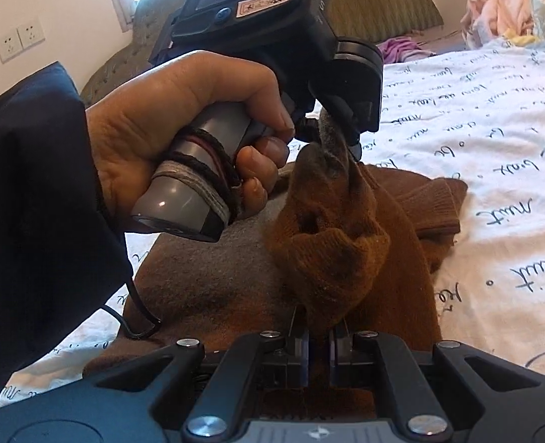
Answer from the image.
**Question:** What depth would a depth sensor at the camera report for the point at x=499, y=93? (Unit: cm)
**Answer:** 41.6

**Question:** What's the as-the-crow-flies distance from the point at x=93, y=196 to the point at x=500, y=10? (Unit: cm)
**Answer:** 106.6

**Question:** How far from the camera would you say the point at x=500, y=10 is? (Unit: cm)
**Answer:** 75.1

